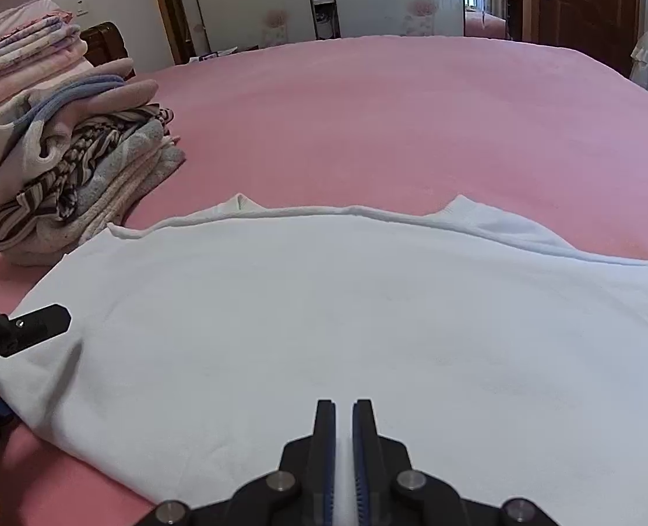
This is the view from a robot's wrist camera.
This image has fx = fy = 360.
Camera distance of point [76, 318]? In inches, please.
Point [76, 318] sits about 8.7 in away.
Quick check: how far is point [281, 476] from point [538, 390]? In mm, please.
They're about 122 mm apart.
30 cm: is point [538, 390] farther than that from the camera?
no
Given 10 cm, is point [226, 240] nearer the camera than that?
no
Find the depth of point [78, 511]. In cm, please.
Estimated at 12.6 cm.
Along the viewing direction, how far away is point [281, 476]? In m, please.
0.072 m or so.
